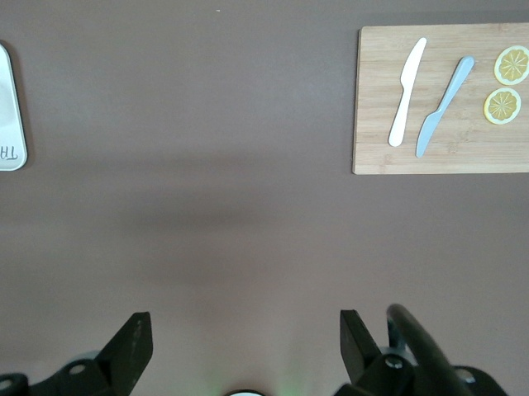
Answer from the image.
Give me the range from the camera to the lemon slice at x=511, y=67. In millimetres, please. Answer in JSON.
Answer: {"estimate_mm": 514}
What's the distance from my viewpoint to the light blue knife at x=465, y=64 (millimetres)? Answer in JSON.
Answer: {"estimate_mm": 512}
